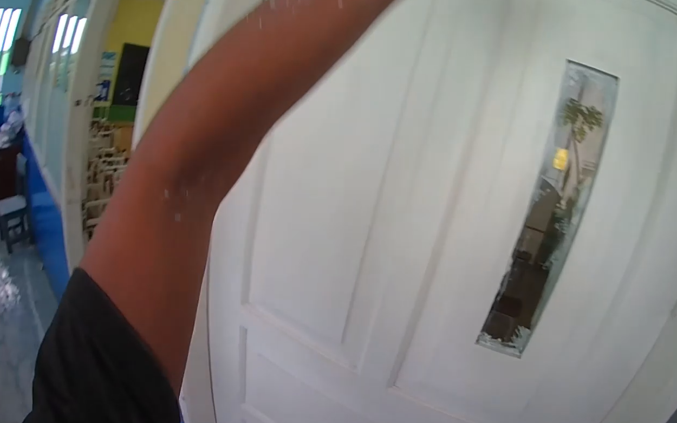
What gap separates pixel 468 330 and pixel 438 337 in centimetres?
4.7

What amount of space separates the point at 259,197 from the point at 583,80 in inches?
21.53

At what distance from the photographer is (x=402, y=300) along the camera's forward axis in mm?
469

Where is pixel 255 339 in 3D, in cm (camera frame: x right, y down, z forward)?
(-18.7, 27.0, 66.6)

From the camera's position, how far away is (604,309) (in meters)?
0.323

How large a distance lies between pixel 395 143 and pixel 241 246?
1.201 ft

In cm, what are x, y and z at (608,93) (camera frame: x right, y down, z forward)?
(32.6, -15.0, 29.1)

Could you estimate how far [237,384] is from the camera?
74.2cm

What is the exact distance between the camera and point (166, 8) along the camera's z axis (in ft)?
1.848

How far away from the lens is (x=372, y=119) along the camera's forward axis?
45.9 cm

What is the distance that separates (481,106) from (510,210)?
13.9 cm

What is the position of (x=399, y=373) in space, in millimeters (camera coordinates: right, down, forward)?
(91, 266, 494)

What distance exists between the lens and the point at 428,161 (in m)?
0.424

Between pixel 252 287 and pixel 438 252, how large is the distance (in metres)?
0.384

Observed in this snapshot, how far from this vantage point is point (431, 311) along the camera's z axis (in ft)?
1.477

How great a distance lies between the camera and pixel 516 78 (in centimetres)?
35.2

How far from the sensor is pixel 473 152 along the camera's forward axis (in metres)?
0.394
